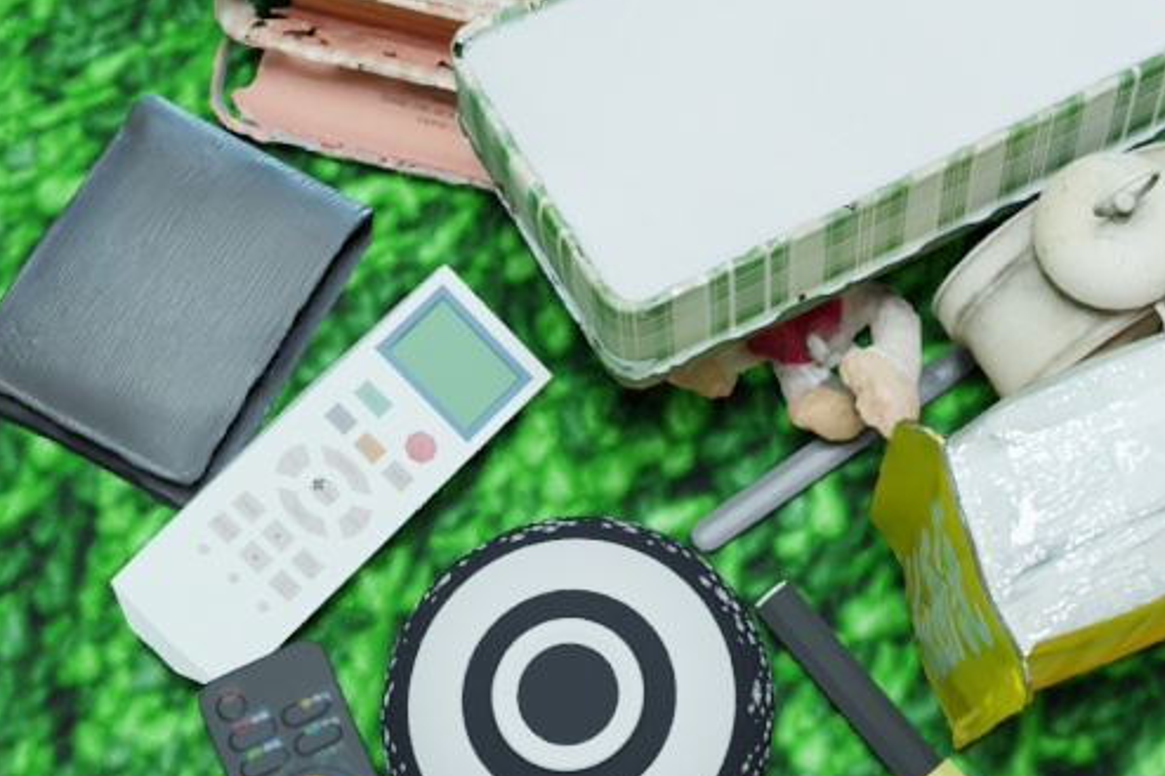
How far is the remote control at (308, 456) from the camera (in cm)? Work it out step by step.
Edges: (154, 652), (496, 316)
Real size across the line of sight ≈ 15.0 cm
Apparent size = sqrt((496 - 154)^2 + (652 - 316)^2) = 479 px
Focal length ≈ 2160 px
Depth = focal length * real size / apparent size = 2160 * 15.0 / 479 = 67.6 cm
